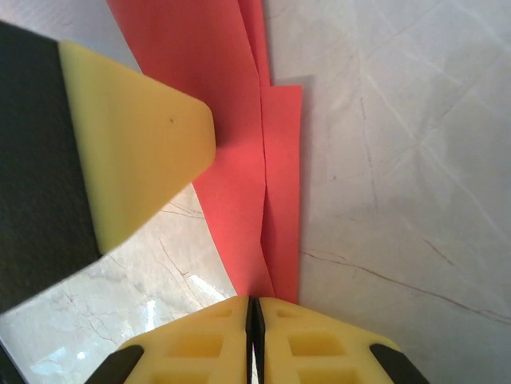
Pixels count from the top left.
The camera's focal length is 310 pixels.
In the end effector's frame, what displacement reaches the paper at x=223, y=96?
0.009 metres left, 0.059 metres up and 0.016 metres forward.
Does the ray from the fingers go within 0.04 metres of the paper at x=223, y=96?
No.
